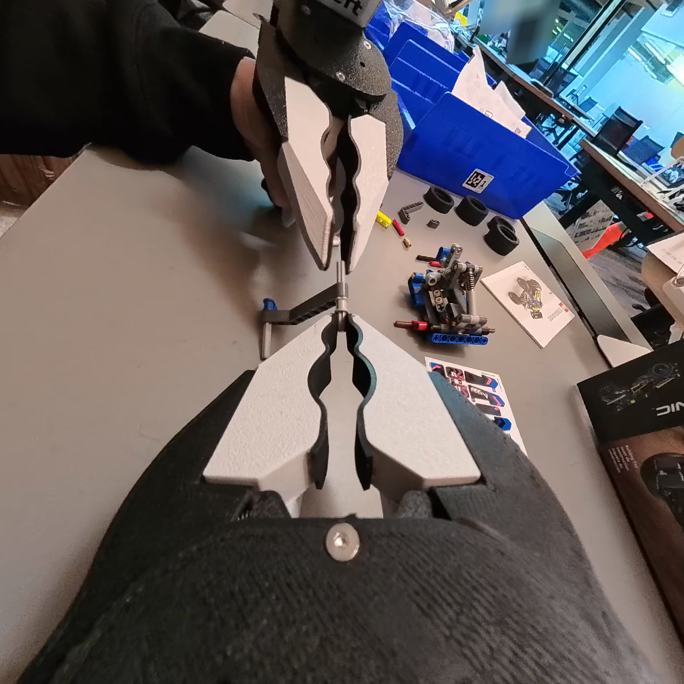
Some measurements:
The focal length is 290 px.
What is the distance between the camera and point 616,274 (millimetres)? 3282
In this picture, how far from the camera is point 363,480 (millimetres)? 151
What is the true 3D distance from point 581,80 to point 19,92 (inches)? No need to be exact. 275
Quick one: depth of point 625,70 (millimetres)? 4181
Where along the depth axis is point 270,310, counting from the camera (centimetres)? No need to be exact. 19
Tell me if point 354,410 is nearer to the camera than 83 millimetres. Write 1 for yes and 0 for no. 0
